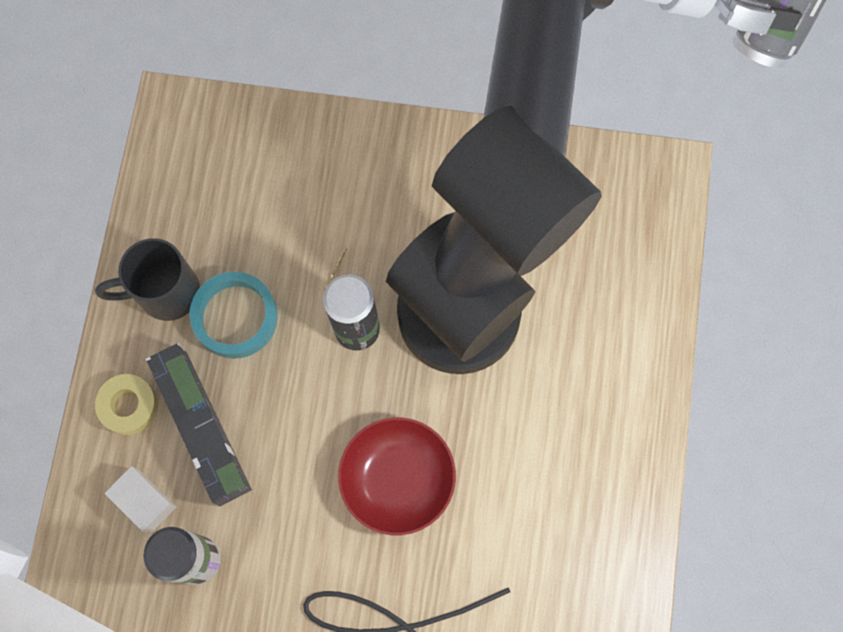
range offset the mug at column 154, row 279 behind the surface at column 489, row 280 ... 0.21 m
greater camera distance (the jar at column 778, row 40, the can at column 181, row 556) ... the jar
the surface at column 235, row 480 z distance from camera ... 1.21 m
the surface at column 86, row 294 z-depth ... 2.32 m
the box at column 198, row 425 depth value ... 1.23 m
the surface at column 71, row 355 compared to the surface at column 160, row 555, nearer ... the surface at column 160, row 555
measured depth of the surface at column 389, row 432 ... 1.25 m
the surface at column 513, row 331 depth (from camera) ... 1.26 m
